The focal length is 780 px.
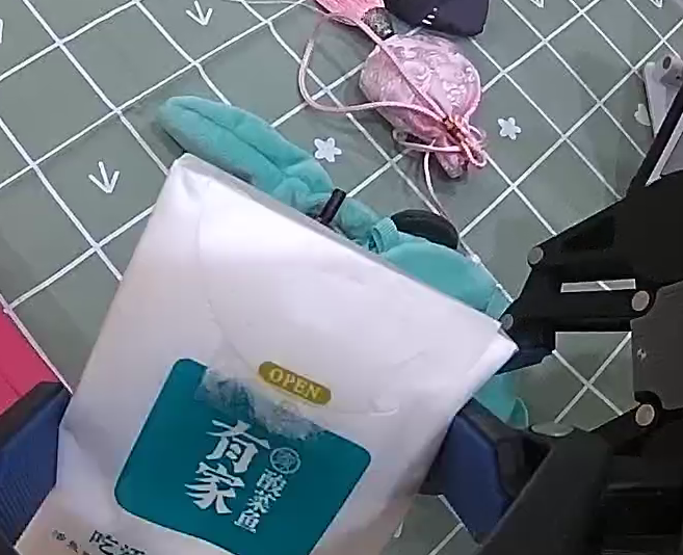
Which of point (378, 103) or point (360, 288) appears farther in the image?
point (378, 103)

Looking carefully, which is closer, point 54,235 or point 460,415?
point 460,415

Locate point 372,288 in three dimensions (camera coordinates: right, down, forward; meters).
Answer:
(0.005, 0.002, 0.121)

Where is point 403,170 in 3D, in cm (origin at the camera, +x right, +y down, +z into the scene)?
(3.1, -5.1, 37.5)

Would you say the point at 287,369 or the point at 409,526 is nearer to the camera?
the point at 287,369

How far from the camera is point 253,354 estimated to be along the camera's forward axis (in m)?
0.120

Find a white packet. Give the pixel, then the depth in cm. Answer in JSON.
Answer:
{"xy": [280, 381], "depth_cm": 12.0}

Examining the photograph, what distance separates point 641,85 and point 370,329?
39.4 cm

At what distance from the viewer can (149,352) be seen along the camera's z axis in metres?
0.120

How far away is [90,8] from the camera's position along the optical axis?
1.157 ft

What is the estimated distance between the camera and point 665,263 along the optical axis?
0.795 ft

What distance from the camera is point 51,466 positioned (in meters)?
0.119

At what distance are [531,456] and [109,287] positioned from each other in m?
0.245

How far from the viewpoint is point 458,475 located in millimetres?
121

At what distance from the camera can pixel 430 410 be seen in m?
0.123

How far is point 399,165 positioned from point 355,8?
0.089 m

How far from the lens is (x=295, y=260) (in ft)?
0.392

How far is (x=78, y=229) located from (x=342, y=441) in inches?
9.06
